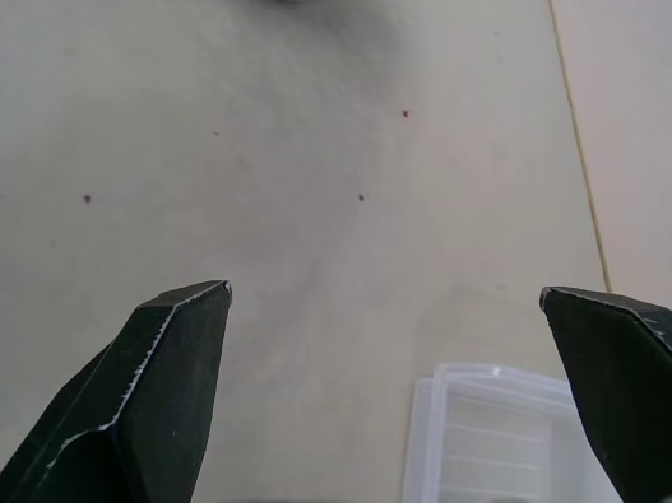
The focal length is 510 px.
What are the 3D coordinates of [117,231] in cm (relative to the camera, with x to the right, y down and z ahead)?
(-7.4, -0.7, 17.1)

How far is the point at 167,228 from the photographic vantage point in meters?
0.18

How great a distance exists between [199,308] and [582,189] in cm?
31.0

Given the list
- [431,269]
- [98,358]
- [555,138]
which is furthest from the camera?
[555,138]

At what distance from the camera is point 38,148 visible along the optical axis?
6.45 inches

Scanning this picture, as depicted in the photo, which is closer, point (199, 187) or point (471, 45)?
point (199, 187)

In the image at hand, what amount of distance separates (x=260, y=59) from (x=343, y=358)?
0.436 feet

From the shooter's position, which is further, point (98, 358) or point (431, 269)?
point (431, 269)

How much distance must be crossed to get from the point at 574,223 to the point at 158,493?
0.31 m

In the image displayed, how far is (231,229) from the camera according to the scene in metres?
0.19

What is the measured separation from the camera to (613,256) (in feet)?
1.05

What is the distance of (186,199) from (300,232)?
47 mm

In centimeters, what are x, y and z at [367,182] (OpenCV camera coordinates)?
(1.5, -3.2, 23.4)

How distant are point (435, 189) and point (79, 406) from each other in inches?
8.51

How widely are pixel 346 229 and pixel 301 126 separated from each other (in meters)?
0.05

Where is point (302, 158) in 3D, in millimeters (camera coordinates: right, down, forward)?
(-14, -40, 218)

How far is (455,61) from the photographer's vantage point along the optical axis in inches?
11.28

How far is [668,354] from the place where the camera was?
0.07m

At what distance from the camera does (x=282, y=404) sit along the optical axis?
187 millimetres

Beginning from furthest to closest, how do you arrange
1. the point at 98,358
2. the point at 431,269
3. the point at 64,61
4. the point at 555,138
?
the point at 555,138
the point at 431,269
the point at 64,61
the point at 98,358

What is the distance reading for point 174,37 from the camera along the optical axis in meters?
0.20

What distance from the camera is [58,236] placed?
0.16m

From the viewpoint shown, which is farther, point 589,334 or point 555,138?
point 555,138
